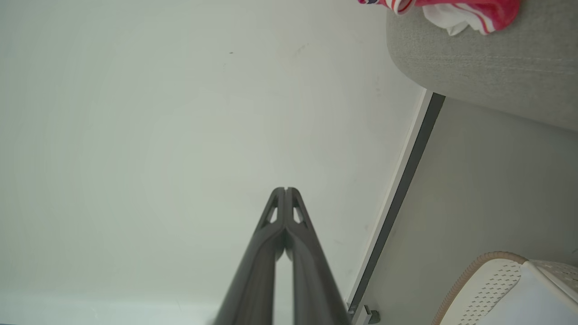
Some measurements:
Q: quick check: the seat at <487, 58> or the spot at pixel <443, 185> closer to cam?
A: the seat at <487, 58>
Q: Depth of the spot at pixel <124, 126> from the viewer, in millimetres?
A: approx. 595 millimetres
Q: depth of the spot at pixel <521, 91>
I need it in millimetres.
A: approx. 169 millimetres
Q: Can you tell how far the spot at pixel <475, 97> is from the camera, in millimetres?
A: approx. 240 millimetres
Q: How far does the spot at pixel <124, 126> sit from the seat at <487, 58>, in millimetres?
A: approx. 742 millimetres
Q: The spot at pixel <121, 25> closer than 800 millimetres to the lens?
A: yep
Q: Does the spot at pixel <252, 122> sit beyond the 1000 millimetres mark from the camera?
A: nope
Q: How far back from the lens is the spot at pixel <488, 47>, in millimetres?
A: approx. 171 millimetres
